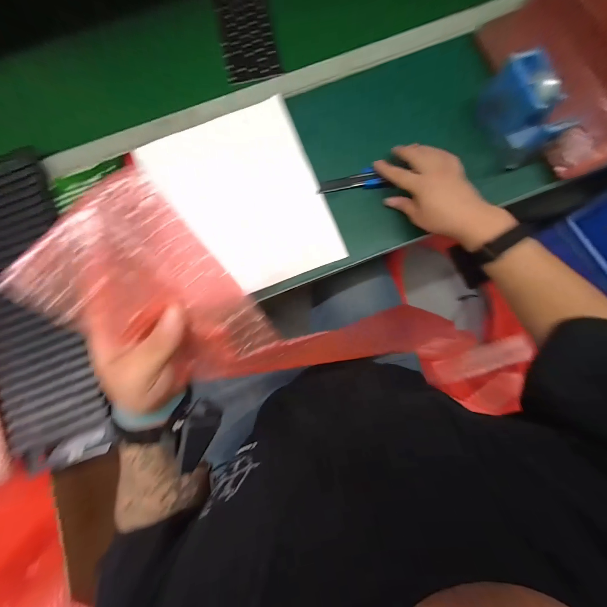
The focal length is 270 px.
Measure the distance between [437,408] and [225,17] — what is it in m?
0.746

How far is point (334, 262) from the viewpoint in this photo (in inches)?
16.71

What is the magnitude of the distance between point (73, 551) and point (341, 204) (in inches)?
31.71

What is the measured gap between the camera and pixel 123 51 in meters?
0.579

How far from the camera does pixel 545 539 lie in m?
0.297

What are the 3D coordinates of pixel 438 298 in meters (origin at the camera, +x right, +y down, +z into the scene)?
(0.591, -0.021, 1.199)

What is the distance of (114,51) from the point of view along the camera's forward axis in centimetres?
58.0

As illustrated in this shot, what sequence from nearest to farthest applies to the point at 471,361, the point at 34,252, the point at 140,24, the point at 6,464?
the point at 34,252 < the point at 6,464 < the point at 140,24 < the point at 471,361

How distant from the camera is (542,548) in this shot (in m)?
0.298

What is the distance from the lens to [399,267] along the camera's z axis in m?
1.000

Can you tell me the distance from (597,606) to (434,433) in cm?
19.3

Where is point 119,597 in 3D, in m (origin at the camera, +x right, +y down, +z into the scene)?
(-0.152, 0.243, 0.226)

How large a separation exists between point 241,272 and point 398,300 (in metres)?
0.372

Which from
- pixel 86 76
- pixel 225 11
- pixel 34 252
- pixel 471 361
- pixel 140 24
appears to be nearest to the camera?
pixel 34 252

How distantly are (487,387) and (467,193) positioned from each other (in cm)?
82.2

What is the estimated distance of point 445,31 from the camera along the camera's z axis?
450mm

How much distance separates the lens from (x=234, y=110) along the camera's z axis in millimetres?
454

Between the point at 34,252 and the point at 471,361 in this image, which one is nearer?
the point at 34,252

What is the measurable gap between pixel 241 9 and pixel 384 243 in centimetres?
49.2

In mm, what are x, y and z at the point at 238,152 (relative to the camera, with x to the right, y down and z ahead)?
(-107, -250, 453)

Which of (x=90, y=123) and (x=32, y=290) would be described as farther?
(x=90, y=123)

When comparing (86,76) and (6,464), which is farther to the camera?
(86,76)

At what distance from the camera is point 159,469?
10.80 inches
